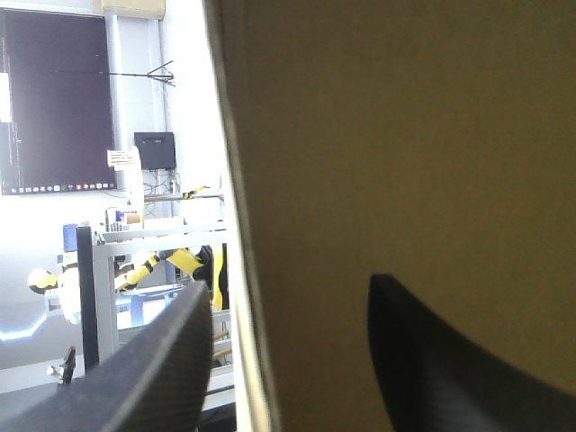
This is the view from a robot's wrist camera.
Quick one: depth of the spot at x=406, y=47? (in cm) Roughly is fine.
14 cm
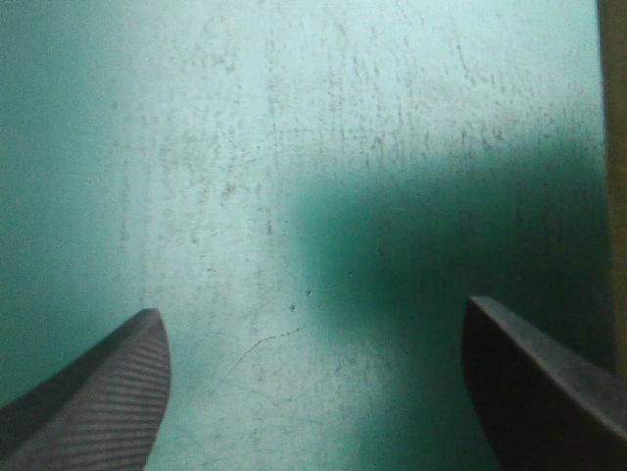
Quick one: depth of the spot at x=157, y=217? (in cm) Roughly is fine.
26 cm
